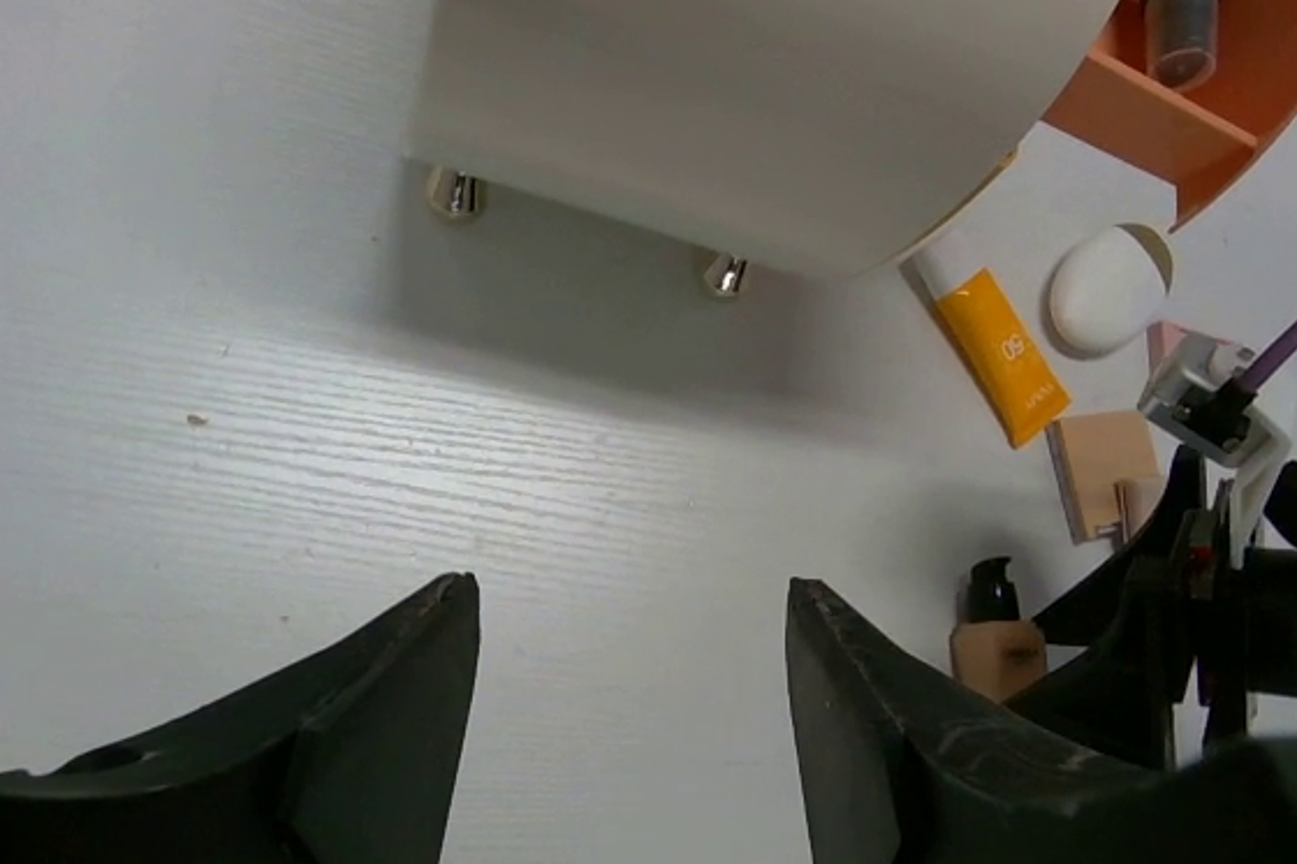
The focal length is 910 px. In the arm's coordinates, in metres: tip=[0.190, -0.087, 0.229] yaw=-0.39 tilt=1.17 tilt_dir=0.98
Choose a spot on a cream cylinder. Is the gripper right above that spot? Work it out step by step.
Cream cylinder: pixel (783, 98)
Spot straight below the gripper: (403, 663)
Error right in the picture ≈ 0.065 m
Error up in the picture ≈ 0.148 m
Picture right, in the arm's axes = (cos(yaw), sin(yaw)) = (cos(-0.39), sin(-0.39)) = (0.925, -0.380)
Picture up, in the arm's axes = (-sin(yaw), cos(yaw)) = (0.380, 0.925)
Move = error right × picture right + error up × picture up = 0.065 × (0.925, -0.380) + 0.148 × (0.380, 0.925) = (0.116, 0.112) m
Goal = tip + move = (0.190, -0.087) + (0.116, 0.112) = (0.306, 0.025) m
Distance to move = √(0.116² + 0.112²) = 0.161 m
Lined up (within 0.02 m)? 0.161 ≥ 0.02, so no
